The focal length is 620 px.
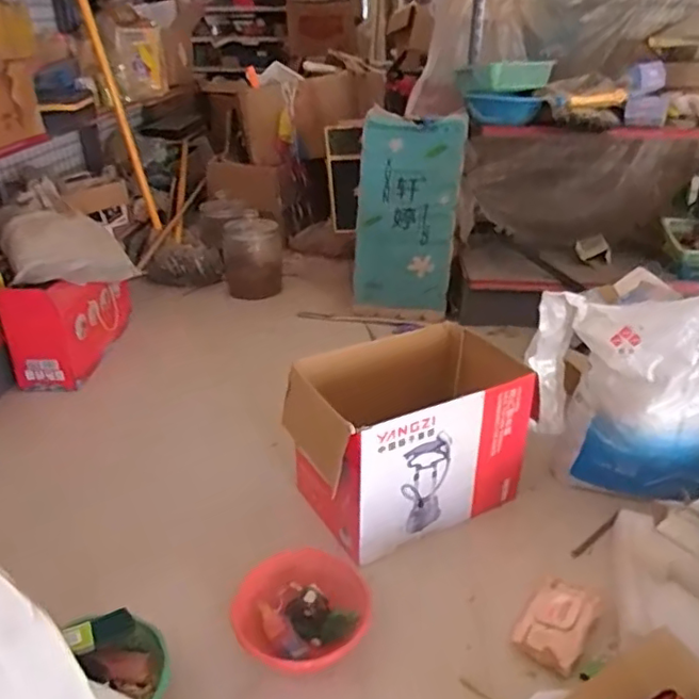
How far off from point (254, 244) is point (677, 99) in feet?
5.243

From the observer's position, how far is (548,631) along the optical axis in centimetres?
105.6

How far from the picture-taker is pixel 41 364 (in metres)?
1.852

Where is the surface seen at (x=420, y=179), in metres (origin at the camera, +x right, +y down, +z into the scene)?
(0.236, -0.565, 2.056)

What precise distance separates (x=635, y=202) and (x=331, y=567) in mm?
2140

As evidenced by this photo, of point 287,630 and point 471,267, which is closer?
point 287,630

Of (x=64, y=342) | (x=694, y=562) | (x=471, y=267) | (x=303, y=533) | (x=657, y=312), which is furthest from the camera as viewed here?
(x=471, y=267)

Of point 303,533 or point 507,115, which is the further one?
point 507,115

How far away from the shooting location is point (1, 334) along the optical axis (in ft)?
6.034

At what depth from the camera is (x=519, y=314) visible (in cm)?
220.0

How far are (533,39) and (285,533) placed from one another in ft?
6.863

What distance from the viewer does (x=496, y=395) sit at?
1218 mm

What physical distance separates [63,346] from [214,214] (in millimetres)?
1091

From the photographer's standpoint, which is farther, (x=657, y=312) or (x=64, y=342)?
(x=64, y=342)

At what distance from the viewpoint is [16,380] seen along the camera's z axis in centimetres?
188.5

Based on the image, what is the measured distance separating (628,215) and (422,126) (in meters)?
1.112

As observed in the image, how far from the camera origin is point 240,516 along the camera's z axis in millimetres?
1586

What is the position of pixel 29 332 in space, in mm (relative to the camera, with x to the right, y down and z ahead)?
(-948, -49, 1830)

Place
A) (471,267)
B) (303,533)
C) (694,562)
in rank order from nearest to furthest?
(694,562)
(303,533)
(471,267)

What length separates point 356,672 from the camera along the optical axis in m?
1.021

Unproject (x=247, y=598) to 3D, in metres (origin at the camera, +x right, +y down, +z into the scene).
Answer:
(-0.178, 0.436, 1.083)

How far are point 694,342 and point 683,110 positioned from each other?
140.5cm

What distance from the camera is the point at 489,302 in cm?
218.7
